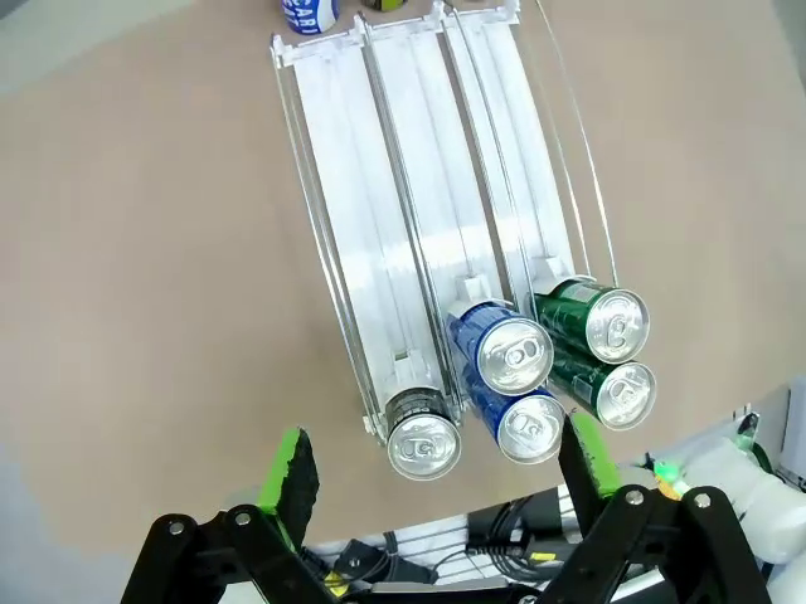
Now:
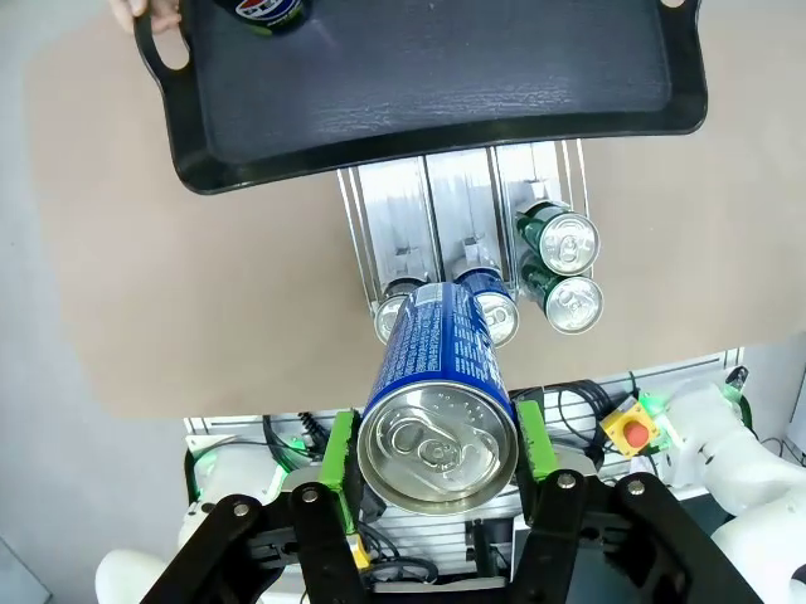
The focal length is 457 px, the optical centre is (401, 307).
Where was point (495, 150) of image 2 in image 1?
[496, 222]
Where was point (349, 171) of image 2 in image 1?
[330, 257]
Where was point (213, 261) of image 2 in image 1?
[171, 377]
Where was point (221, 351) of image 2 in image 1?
[189, 482]
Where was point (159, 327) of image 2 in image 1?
[114, 456]
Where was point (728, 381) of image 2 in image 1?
[740, 432]
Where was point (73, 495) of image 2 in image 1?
out of view
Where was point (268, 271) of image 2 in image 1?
[239, 387]
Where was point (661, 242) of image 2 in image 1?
[678, 304]
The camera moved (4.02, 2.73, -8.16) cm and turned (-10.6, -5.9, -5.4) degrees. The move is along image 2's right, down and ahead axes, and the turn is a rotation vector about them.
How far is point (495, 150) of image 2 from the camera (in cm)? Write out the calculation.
Match in image 1: (496, 222)
Lens distortion: too large to triangulate
Depth ≈ 46.2 cm
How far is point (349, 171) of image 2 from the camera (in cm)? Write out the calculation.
Match in image 1: (330, 257)
Lens distortion: small
Without the rotation = (330, 257) rotated by (10.6, 5.9, 5.4) degrees = (385, 165)
Disparity in x = 385 - 349 = 36 px
Pixels from centre = 385 - 401 = -16 px
Depth = (focal length * move right - pixels from centre * move ahead) / disparity = (457 * 4.02 - (-16) * (-8.16)) / 36 = (1837.14 - 130.56) / 36 = 1706.58 / 36 = 47.4 cm
